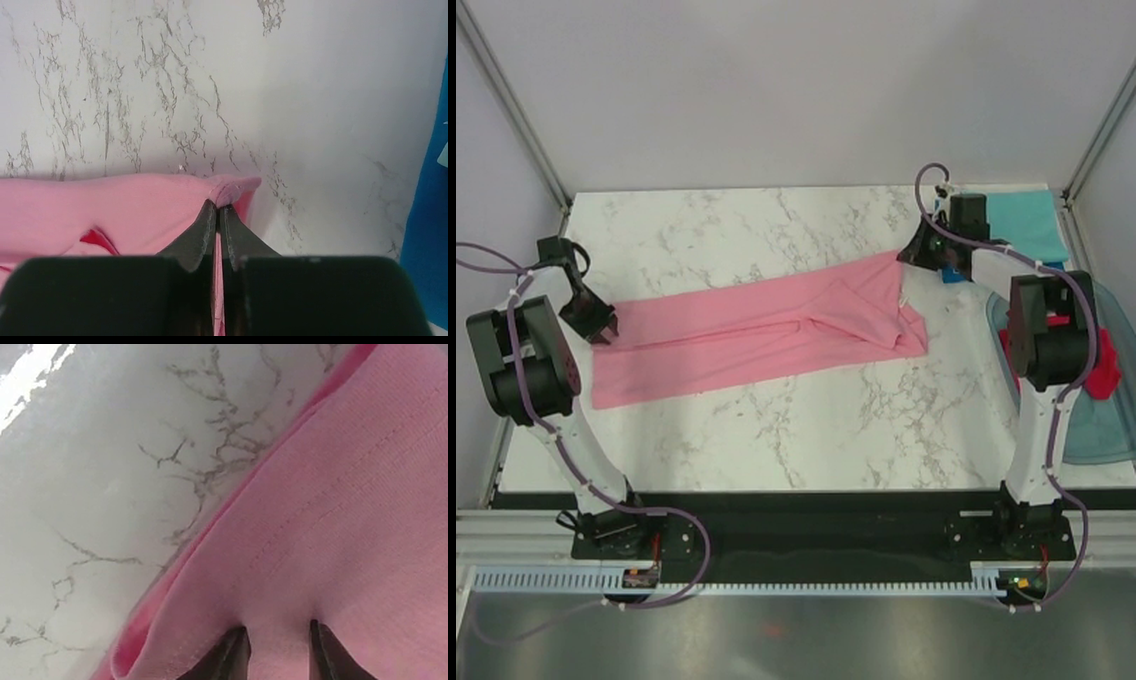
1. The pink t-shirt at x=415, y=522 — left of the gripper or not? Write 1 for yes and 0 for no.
0
